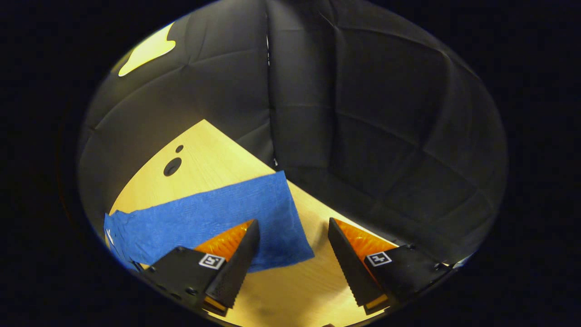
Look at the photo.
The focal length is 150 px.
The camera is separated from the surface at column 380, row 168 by 42 cm.
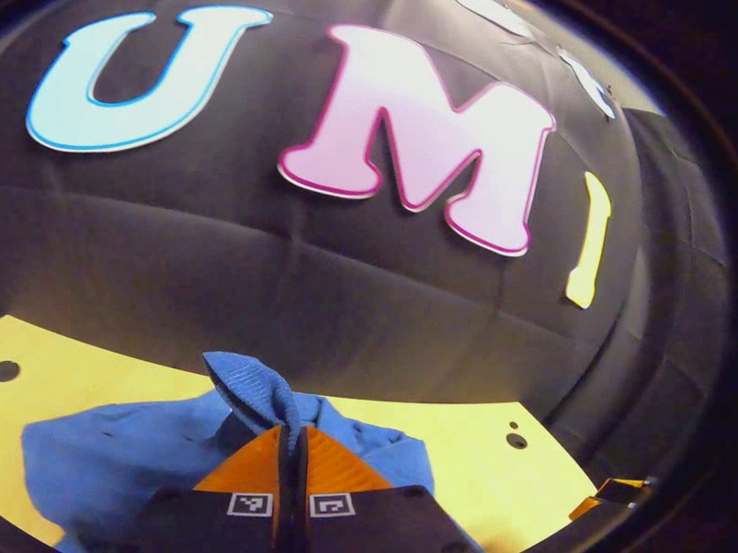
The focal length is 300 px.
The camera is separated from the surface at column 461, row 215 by 36 cm.
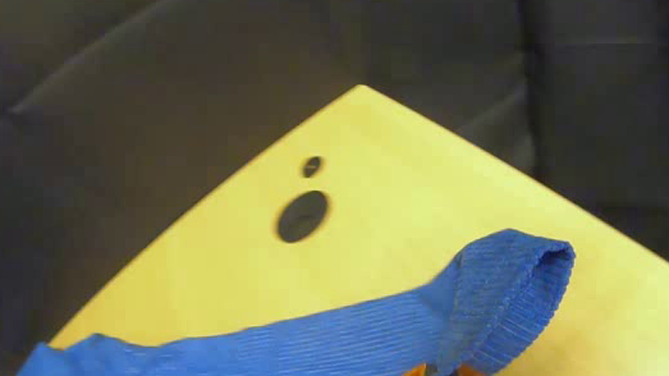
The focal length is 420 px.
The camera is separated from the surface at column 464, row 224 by 23 cm.
